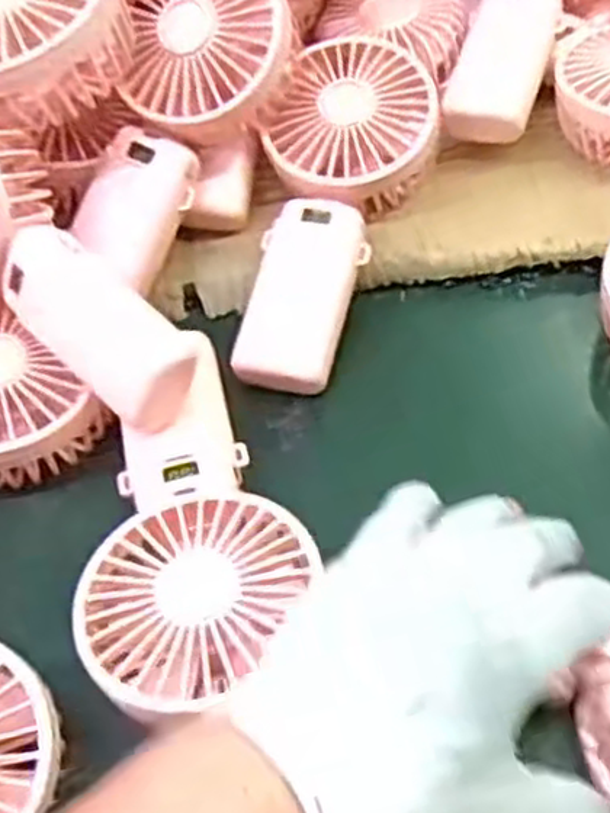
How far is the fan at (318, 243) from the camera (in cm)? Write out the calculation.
Endpoints: (399, 44), (241, 380)
Real size ≈ 17.8 cm
Size in the image = √((399 - 241)² + (380 - 44)²) = 371 px
Focal length ≈ 960 px
Depth = focal length · real size / size in the image = 960 · 17.8 / 371 = 46.1 cm
